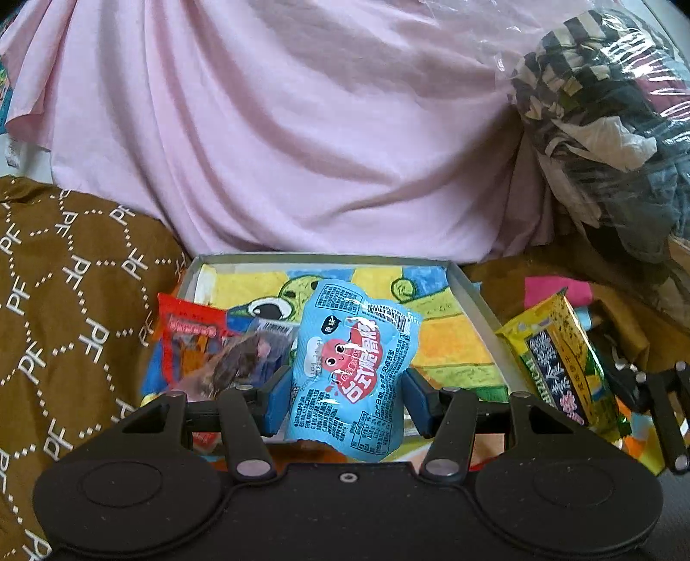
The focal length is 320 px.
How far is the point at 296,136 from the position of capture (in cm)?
38.3

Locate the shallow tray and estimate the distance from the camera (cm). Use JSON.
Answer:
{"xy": [470, 298], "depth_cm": 39.7}

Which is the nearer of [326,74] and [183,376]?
[183,376]

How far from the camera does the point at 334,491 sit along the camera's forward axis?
0.178 ft

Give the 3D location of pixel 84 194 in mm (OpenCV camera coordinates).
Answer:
(-312, -121, 271)

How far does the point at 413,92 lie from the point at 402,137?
84 mm

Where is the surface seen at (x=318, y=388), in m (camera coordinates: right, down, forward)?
(-0.013, 0.040, 0.136)

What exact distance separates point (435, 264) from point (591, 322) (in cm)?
23.3

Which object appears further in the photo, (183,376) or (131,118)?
(131,118)

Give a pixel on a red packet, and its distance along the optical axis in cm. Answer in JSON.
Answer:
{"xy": [190, 335], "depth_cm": 28.7}

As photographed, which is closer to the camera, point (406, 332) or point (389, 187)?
point (406, 332)

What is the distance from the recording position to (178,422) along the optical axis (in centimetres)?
7.4

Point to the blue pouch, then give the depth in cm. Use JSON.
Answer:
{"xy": [352, 367], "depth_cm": 14.3}

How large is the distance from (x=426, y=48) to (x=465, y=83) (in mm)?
86

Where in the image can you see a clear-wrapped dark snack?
[246, 360]

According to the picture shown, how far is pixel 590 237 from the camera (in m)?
0.385

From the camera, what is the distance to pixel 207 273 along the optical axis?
0.378 m

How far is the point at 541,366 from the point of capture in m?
0.168

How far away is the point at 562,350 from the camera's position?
6.32 inches

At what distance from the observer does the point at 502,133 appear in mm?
455

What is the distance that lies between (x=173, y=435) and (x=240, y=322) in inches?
11.23
